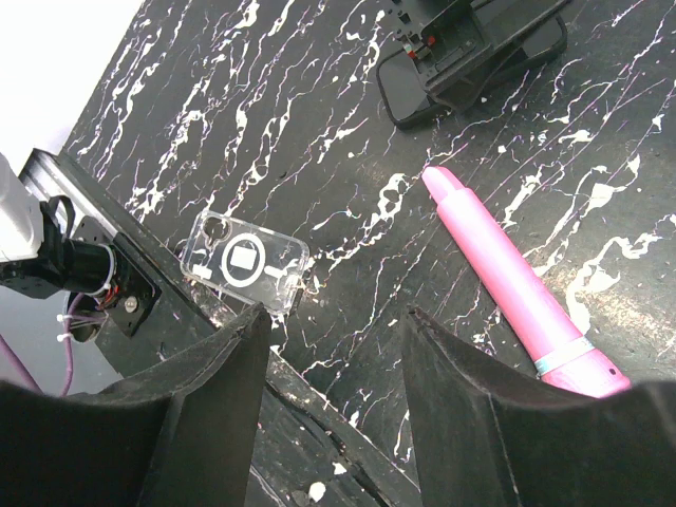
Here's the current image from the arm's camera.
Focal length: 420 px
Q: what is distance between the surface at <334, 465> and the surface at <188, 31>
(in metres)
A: 0.560 metres
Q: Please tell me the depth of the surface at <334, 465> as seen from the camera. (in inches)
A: 13.7 inches
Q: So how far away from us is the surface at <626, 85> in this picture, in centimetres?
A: 30.0 centimetres
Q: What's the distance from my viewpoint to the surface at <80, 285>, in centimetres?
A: 48.2 centimetres
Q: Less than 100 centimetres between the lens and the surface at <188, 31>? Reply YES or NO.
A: YES
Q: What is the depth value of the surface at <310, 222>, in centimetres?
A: 40.3 centimetres
